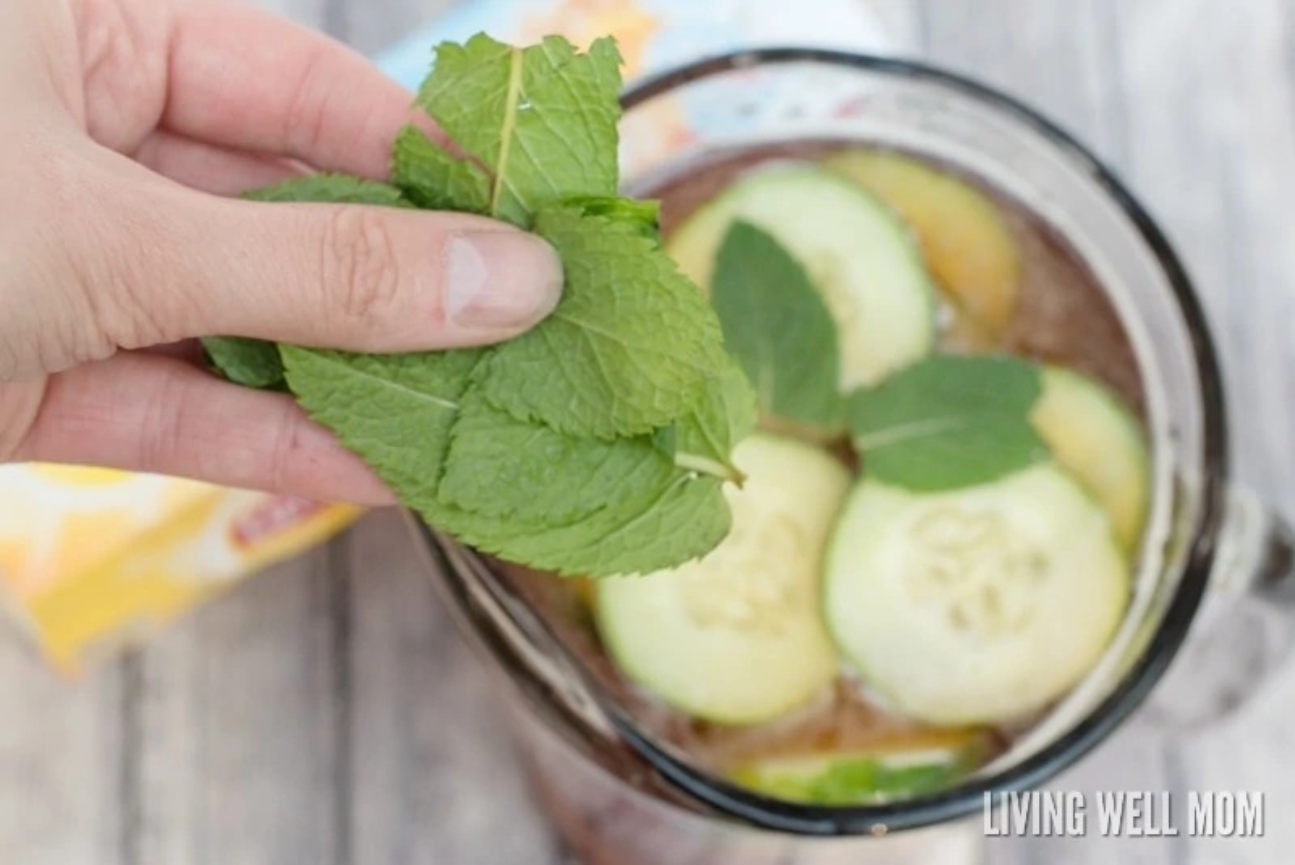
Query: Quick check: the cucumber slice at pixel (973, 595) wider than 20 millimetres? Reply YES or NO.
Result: YES
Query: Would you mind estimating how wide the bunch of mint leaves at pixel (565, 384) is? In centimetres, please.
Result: ~6.9 centimetres
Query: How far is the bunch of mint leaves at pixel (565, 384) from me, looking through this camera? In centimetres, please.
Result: ~23.4 centimetres
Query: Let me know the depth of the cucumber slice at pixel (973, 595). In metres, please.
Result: ~0.258 metres
